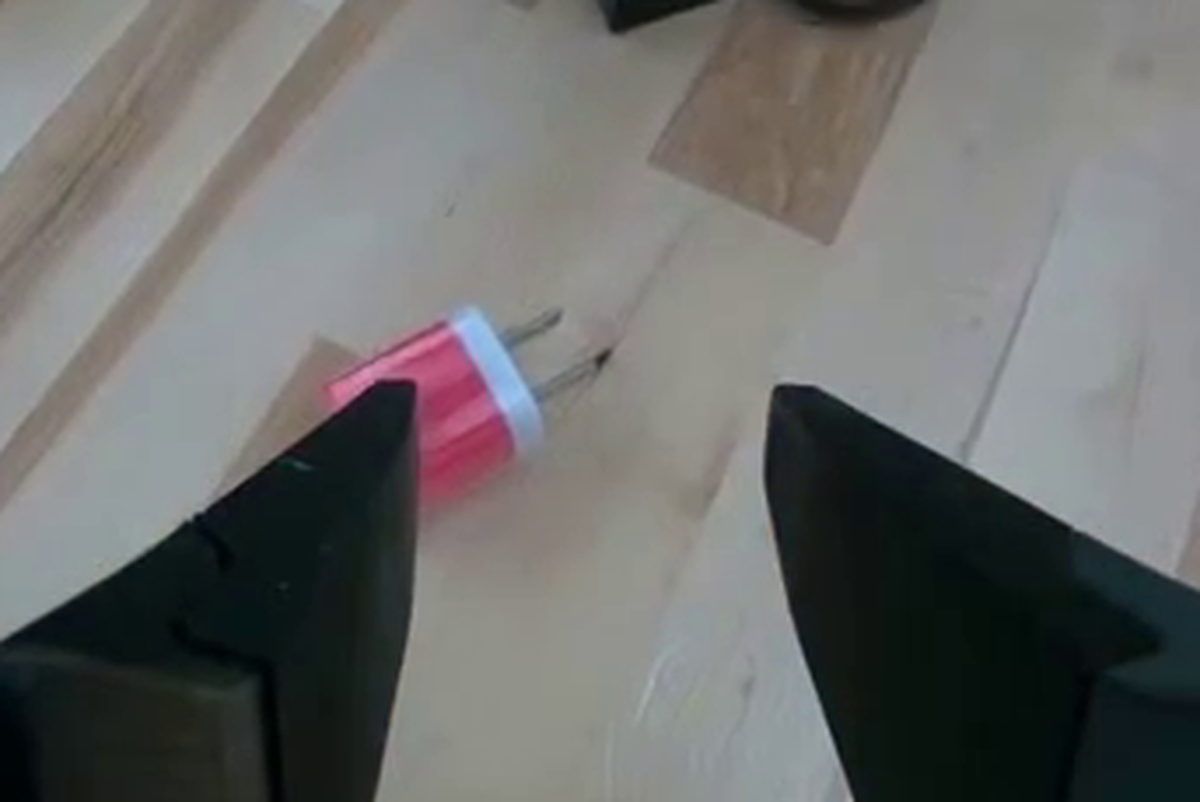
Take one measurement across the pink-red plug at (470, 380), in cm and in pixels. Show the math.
Actual size: about 3.0 cm
Edges: (437, 323), (516, 459)
Apparent size = sqrt((516 - 437)^2 + (459 - 323)^2) = 157 px
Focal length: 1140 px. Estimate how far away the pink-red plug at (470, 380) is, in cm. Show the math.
Distance from the camera = focal length * actual size / apparent size = 1140 * 3.0 / 157 = 21.8 cm
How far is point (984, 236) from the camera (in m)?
0.261
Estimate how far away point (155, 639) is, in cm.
6.1
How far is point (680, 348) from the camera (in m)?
0.248
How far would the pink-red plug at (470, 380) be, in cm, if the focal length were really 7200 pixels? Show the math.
Distance from the camera = focal length * actual size / apparent size = 7200 * 3.0 / 157 = 137.6 cm
